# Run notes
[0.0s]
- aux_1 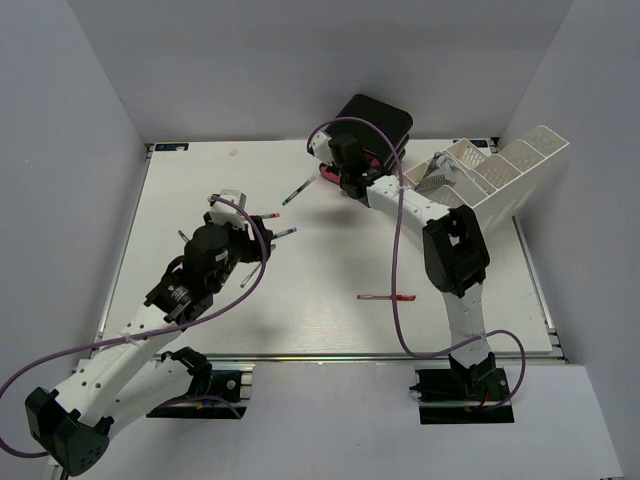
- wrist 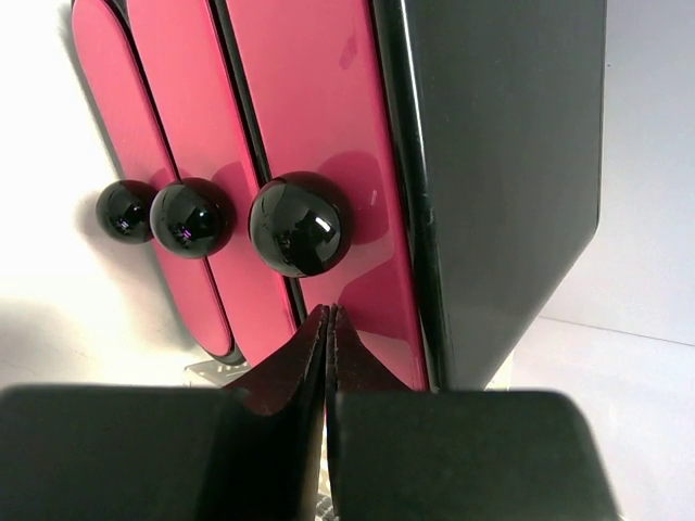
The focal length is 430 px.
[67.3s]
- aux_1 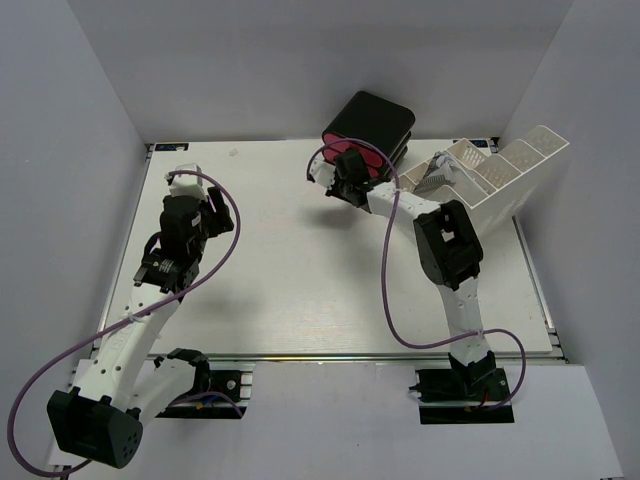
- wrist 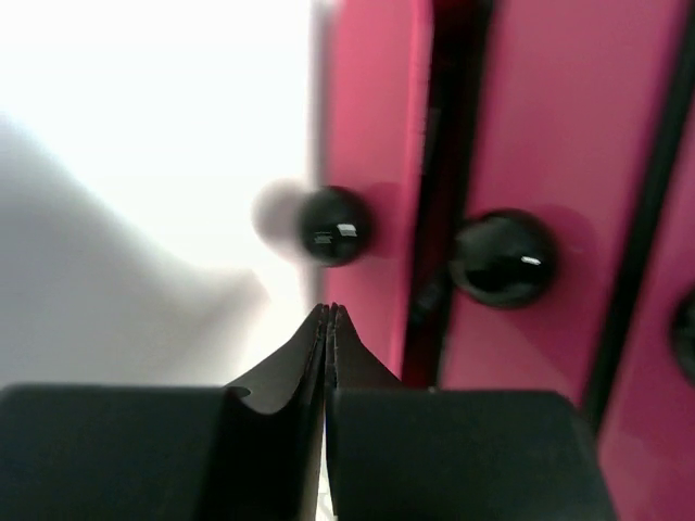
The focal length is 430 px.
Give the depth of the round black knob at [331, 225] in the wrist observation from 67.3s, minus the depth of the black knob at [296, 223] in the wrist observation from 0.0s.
1.3 inches.
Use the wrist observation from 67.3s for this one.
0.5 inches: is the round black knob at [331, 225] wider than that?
Yes.
